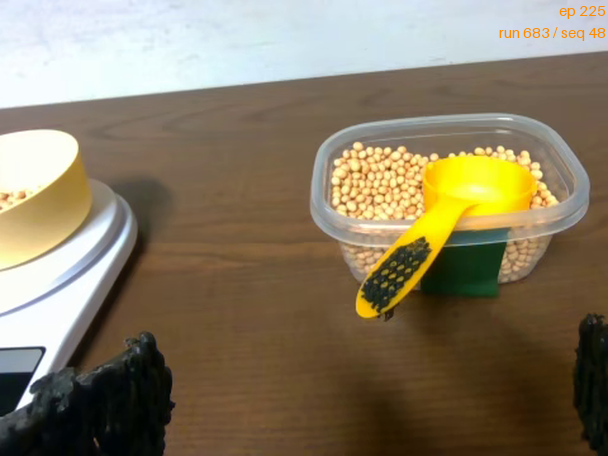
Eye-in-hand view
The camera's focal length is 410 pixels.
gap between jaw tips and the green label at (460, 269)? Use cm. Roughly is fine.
The green label at (460, 269) is located 16 centimeters from the end effector's fingertips.
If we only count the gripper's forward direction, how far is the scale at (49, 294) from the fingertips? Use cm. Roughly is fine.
For the fingertips to be even with the scale at (49, 294), the arm must advance 15 centimeters.
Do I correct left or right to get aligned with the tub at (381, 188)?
With the gripper as reference, the tub at (381, 188) sits to the right.
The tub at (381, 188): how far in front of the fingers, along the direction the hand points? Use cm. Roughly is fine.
In the pointing direction, the distance still to close between the jaws and the tub at (381, 188) is 19 centimeters.
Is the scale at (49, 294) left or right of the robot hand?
Compared with the jaws, the scale at (49, 294) is off to the left.
